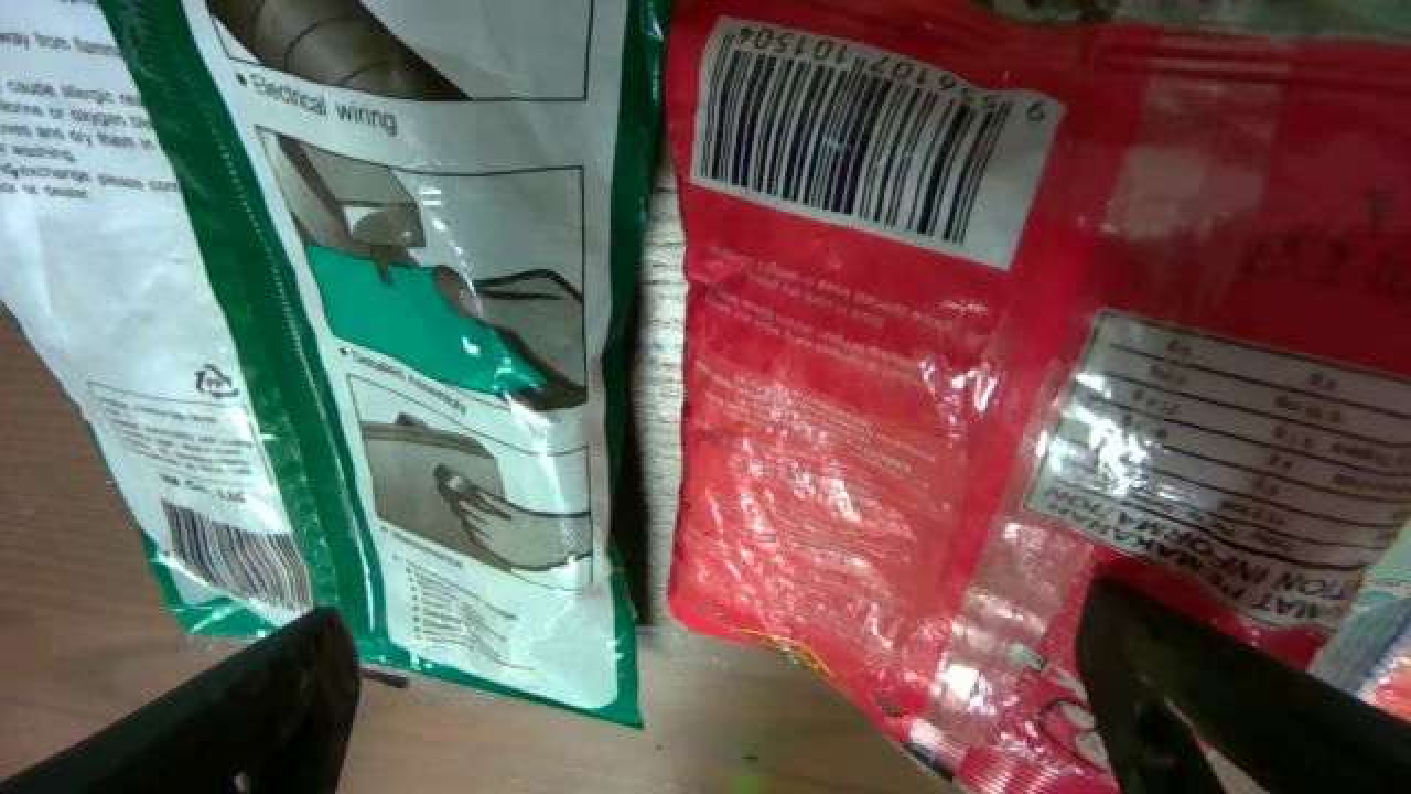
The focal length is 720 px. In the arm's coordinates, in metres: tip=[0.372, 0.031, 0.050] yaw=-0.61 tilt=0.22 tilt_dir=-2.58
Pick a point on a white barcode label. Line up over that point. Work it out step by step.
White barcode label: at (849, 135)
Going straight down, the gripper lands at: (717, 483)
Gap right in the image: about 0.014 m
Gap up in the image: about 0.059 m
Image right, in the arm's axes = (cos(yaw), sin(yaw)) = (cos(-0.61), sin(-0.61)) = (0.820, -0.573)
Image up, in the arm's axes = (-sin(yaw), cos(yaw)) = (0.573, 0.820)
Move = gap right * image right + gap up * image up = 0.014 * (0.820, -0.573) + 0.059 * (0.573, 0.820) = (0.045, 0.040) m
New position = tip + move = (0.372, 0.031) + (0.045, 0.040) = (0.417, 0.071) m
Length of the move = sqrt(0.045^2 + 0.040^2) = 0.060 m
Lined up to begin with (within 0.02 m)? 0.060 >= 0.02, so no
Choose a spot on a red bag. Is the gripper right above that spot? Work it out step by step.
Red bag: at (1050, 230)
Going straight down, the gripper lands at: (717, 483)
Gap right in the image: about 0.037 m
Gap up in the image: about 0.052 m
Image right, in the arm's axes = (cos(yaw), sin(yaw)) = (cos(-0.61), sin(-0.61)) = (0.820, -0.573)
Image up, in the arm's axes = (-sin(yaw), cos(yaw)) = (0.573, 0.820)
Move = gap right * image right + gap up * image up = 0.037 * (0.820, -0.573) + 0.052 * (0.573, 0.820) = (0.060, 0.021) m
New position = tip + move = (0.372, 0.031) + (0.060, 0.021) = (0.432, 0.052) m
Length of the move = sqrt(0.060^2 + 0.021^2) = 0.064 m
Lined up (within 0.02 m)? 0.064 >= 0.02, so no
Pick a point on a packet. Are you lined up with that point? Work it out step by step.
Packet: at (316, 298)
Going straight down, the gripper lands at: (717, 483)
Gap right in the image: about -0.067 m
Gap up in the image: about 0.028 m
Image right, in the arm's axes = (cos(yaw), sin(yaw)) = (cos(-0.61), sin(-0.61)) = (0.820, -0.573)
Image up, in the arm's axes = (-sin(yaw), cos(yaw)) = (0.573, 0.820)
Move = gap right * image right + gap up * image up = -0.067 * (0.820, -0.573) + 0.028 * (0.573, 0.820) = (-0.039, 0.061) m
New position = tip + move = (0.372, 0.031) + (-0.039, 0.061) = (0.333, 0.092) m
Length of the move = sqrt((-0.039)^2 + 0.061^2) = 0.072 m
Lined up (within 0.02 m)? 0.072 >= 0.02, so no
